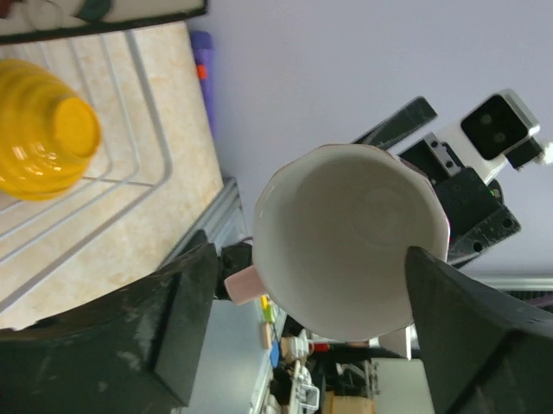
Please determine how far apart point (259,182) and point (522,69) are. Report lengths in meters. Answer in JSON.
=> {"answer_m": 0.590}
Which is the more distant of point (259,182) and point (522,69)? Answer in JSON.
=> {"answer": "point (259,182)"}
I want to know how far point (126,233) is from the camera. Report lengths in meters. Answer in JSON.
=> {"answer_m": 0.523}
Which one is closer to the lens, point (126,238) or point (289,37), in this image? Answer in JSON.
=> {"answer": "point (126,238)"}
